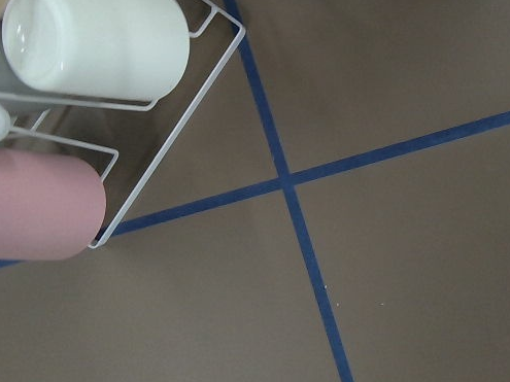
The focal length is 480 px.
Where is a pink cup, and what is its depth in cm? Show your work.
Location: (19, 205)
Edge pixels: (26, 151), (26, 258)
Size in pixels = 258 − 151 = 107 px
True size ≈ 6.9 cm
Depth = focal length × true size / size in pixels = 480 × 6.9 / 107 = 31.0 cm
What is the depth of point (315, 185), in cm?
38.3
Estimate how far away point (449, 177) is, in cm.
36.7
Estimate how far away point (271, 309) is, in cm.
39.2
